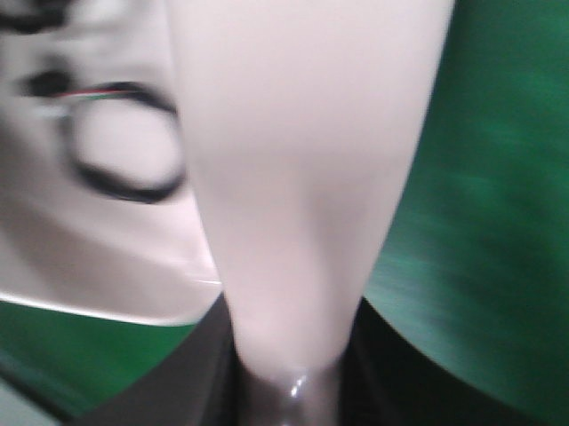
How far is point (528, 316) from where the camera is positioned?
0.187 metres

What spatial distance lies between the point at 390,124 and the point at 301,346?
0.046m

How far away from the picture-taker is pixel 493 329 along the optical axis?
19.1 cm

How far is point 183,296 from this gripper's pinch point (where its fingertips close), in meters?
0.081

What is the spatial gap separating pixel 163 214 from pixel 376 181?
0.128 metres

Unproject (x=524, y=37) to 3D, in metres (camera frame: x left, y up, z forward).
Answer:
(-0.087, 0.059, 0.161)

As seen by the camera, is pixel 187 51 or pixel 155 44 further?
pixel 155 44

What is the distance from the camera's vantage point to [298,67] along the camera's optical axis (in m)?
0.074

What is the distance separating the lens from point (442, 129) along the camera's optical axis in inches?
6.79

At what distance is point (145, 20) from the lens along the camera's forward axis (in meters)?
0.169

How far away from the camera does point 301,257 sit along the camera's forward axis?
0.084 metres

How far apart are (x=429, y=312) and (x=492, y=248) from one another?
39 millimetres

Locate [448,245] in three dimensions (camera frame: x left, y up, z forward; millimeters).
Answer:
(-68, -20, 185)

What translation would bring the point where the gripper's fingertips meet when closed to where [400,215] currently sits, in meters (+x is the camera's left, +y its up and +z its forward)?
(-0.048, 0.023, 0.064)

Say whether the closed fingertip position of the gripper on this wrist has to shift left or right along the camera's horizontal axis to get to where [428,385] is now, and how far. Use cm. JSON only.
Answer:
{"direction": "right", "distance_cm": 2.2}

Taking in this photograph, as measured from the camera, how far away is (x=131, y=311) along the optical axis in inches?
7.62

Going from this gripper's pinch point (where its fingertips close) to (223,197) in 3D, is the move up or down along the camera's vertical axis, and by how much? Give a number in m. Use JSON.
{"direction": "up", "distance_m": 0.030}

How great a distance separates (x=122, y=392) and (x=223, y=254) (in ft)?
0.100

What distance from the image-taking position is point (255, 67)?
0.075 m

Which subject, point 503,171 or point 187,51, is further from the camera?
point 503,171

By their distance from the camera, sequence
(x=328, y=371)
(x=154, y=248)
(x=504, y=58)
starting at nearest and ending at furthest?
(x=328, y=371)
(x=504, y=58)
(x=154, y=248)

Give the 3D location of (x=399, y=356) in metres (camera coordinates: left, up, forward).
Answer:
(-0.021, -0.028, 0.079)

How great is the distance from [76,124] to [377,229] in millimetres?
148

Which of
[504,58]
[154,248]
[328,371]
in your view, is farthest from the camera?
[154,248]

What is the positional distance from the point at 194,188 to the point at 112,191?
0.379 feet

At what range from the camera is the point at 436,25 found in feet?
0.339

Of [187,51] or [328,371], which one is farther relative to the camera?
[328,371]
